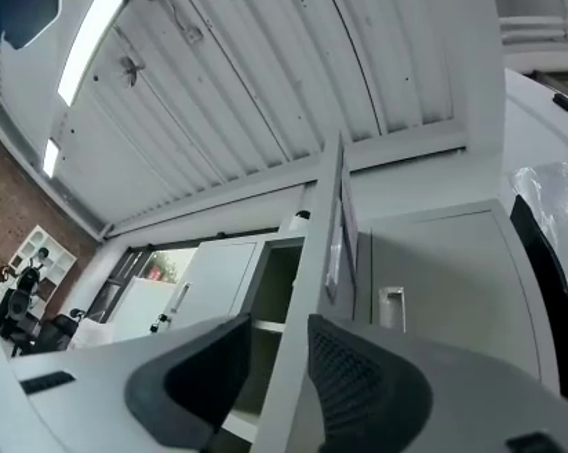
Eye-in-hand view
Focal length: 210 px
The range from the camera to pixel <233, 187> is 1.9 meters.
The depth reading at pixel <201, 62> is 1.2 meters.
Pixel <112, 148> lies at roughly 2.0 meters from the camera.
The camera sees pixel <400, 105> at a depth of 1.1 meters.
